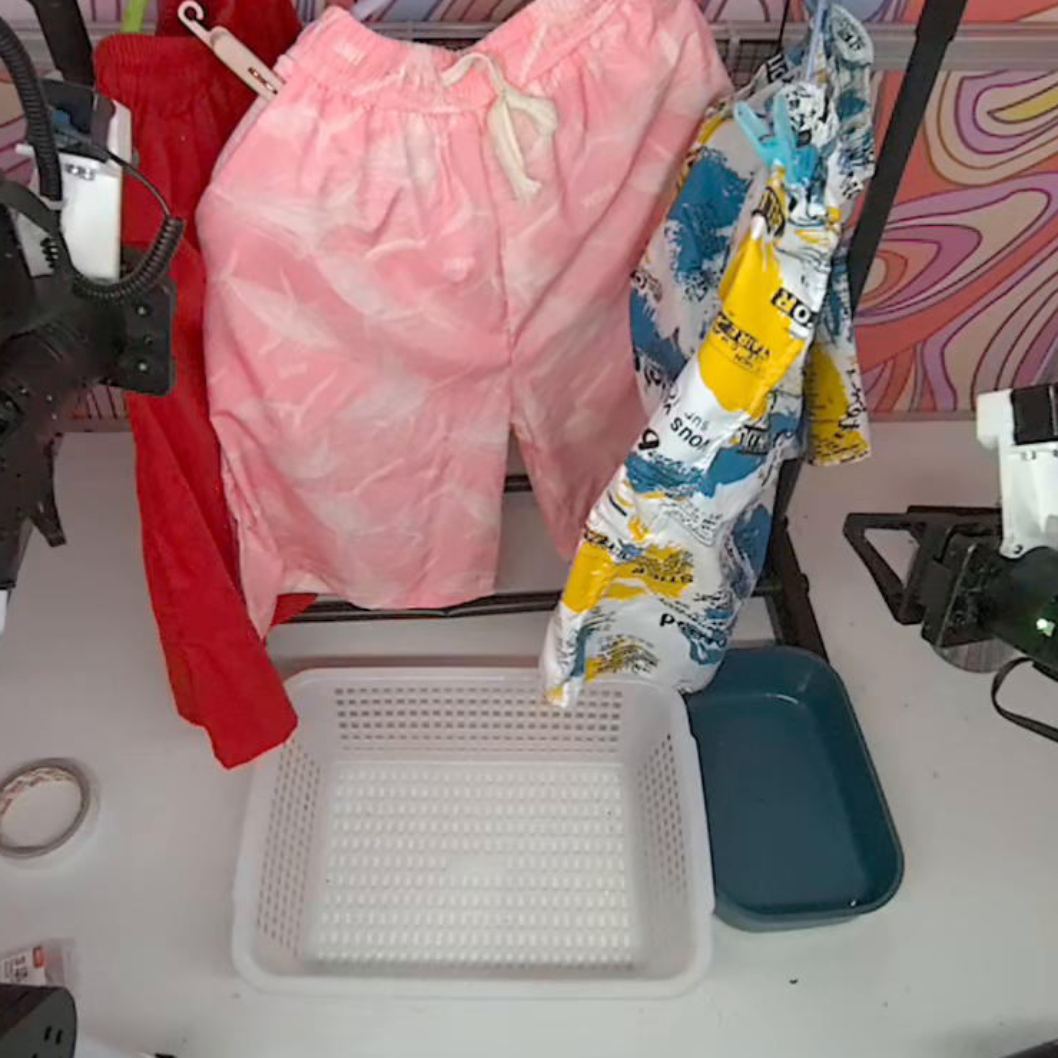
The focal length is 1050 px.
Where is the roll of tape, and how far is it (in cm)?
(45, 811), 92.4 cm
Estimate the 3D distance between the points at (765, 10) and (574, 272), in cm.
32.7
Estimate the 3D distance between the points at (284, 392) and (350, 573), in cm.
21.4
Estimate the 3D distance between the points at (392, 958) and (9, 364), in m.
0.587
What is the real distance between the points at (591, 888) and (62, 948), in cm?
43.0
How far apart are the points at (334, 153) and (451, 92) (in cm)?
10.0
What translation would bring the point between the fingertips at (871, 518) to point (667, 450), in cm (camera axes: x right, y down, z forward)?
-13.5, -4.0, -4.2
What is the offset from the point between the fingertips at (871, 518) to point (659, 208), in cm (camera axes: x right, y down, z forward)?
-11.3, -23.5, 13.2
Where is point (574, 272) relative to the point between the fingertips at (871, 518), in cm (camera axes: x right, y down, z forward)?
-17.5, -19.1, 15.3
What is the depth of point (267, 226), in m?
0.637
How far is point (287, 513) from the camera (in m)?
0.839
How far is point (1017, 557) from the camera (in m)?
0.561
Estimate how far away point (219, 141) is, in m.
0.620
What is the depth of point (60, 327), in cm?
48.5
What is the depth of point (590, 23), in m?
0.690
